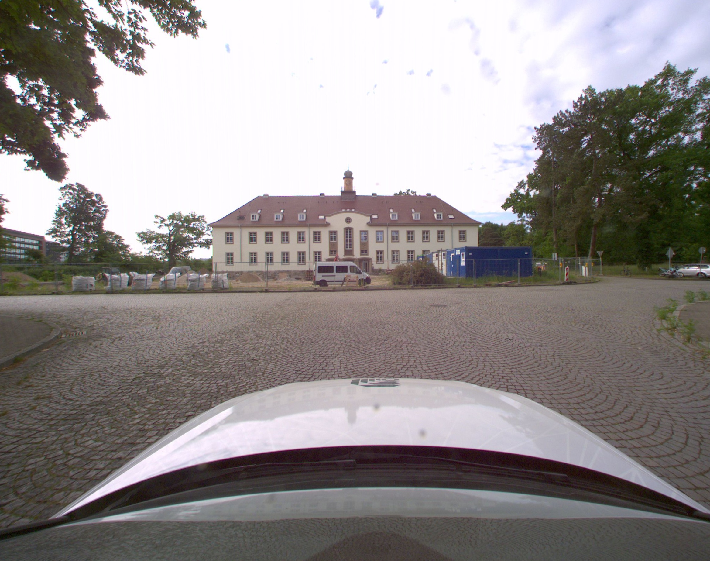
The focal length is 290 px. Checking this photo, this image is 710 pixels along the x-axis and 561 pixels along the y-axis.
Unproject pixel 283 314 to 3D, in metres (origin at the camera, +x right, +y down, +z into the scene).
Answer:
(-2.38, 1.10, 10.15)

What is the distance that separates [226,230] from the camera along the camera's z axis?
5515 centimetres

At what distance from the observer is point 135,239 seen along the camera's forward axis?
78950mm

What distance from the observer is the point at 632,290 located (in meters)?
15.7

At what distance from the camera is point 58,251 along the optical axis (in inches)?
2881

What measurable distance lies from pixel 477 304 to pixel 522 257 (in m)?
16.8

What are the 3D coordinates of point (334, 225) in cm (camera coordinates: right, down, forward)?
(-362, -1015, 5523)

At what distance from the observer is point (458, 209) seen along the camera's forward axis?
58612 mm

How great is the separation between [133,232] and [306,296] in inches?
3208

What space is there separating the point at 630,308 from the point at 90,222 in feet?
317

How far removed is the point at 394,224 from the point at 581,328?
163 feet

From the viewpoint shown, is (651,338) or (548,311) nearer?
(651,338)

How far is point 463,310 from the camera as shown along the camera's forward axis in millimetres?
10067

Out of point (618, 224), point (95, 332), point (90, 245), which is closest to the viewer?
point (95, 332)

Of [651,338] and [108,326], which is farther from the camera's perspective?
[108,326]

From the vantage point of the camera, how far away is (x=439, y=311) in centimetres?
992

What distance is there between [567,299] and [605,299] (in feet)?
5.54

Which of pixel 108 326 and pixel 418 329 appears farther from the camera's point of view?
pixel 108 326

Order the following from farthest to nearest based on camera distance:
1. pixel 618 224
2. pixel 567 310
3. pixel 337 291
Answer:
pixel 618 224, pixel 337 291, pixel 567 310

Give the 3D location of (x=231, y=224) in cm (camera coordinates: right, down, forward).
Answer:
(-2241, -1008, 5458)

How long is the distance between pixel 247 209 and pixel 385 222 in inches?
1074

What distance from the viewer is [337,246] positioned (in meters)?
55.4

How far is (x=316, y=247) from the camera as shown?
55426 mm
